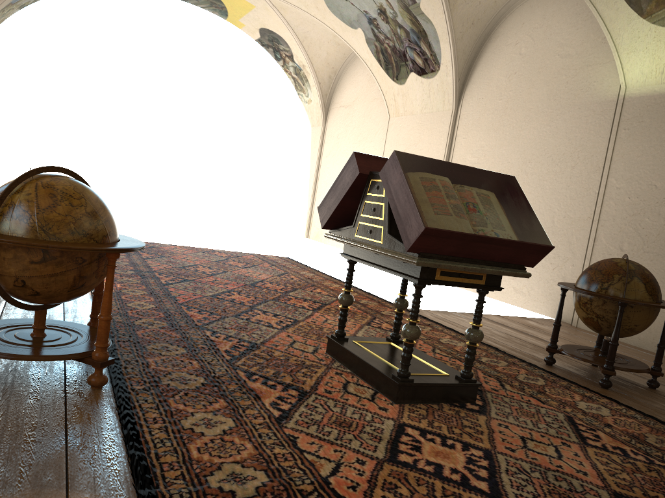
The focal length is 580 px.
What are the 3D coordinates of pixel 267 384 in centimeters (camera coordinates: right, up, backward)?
(-51, -96, -448)

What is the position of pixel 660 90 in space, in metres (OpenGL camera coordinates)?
(5.24, 2.72, -9.21)

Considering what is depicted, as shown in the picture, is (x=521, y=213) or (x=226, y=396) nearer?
(x=226, y=396)

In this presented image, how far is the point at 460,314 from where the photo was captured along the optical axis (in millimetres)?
9484

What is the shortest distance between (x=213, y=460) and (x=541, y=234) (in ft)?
9.97

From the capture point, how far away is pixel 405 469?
338 cm

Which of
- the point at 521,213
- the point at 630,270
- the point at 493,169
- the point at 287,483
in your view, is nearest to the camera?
the point at 287,483

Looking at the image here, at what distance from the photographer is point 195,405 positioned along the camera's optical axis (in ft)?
12.5

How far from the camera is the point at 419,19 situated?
13526 millimetres

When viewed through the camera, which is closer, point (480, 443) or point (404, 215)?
point (480, 443)

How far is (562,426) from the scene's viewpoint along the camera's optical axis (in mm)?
4583

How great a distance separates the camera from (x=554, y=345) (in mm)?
6783

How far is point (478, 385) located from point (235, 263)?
710 cm

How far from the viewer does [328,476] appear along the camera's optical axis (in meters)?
3.13

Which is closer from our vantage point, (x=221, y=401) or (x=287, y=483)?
(x=287, y=483)

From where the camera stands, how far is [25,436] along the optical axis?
10.2ft

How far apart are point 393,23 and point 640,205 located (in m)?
7.95

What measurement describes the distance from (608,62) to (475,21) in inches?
146

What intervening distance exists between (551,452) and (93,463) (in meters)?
2.96

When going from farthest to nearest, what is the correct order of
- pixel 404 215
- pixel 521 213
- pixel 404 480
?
pixel 521 213, pixel 404 215, pixel 404 480

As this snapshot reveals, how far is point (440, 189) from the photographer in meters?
4.40

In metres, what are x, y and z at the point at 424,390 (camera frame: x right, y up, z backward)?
(0.73, -1.04, -4.59)

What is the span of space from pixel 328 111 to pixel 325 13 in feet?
16.3
